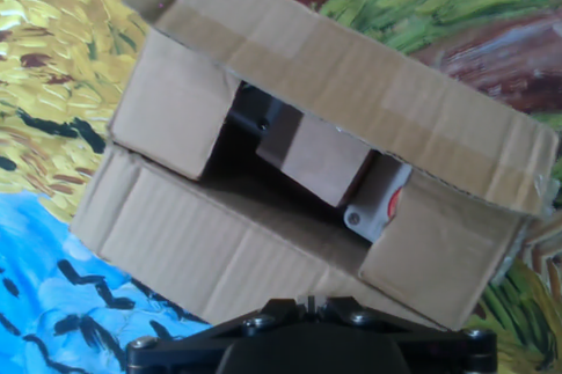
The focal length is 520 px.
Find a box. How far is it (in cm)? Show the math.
Pixel: (223, 244)
Endpoints: (123, 98), (488, 277)
Size in pixels = sqrt((488 - 123)**2 + (277 - 98)**2) = 407 px
True size ~ 20.4 cm
Depth = focal length * true size / size in pixels = 520 * 20.4 / 407 = 26.1 cm
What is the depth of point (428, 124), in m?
0.23
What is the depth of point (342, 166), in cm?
29.2
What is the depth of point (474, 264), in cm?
24.9
